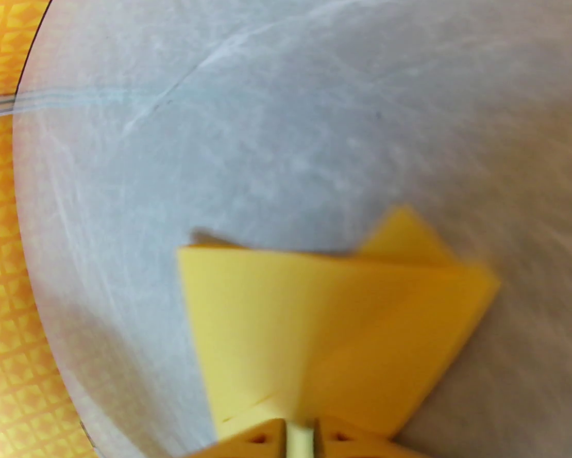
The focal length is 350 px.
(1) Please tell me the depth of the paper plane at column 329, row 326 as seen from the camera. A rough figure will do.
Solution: 3 inches
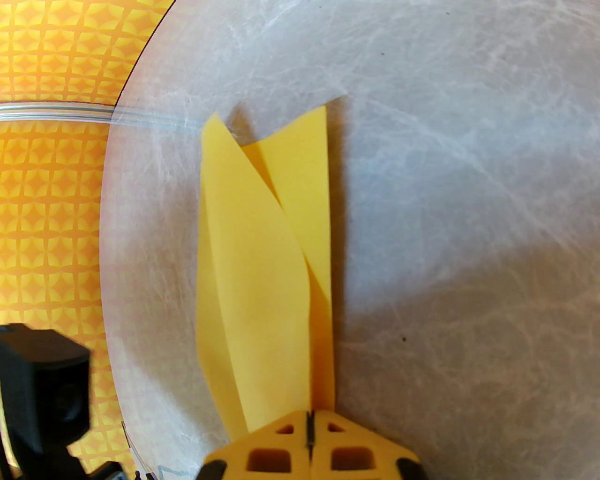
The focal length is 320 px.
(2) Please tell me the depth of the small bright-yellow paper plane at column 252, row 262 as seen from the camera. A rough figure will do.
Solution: 4 inches
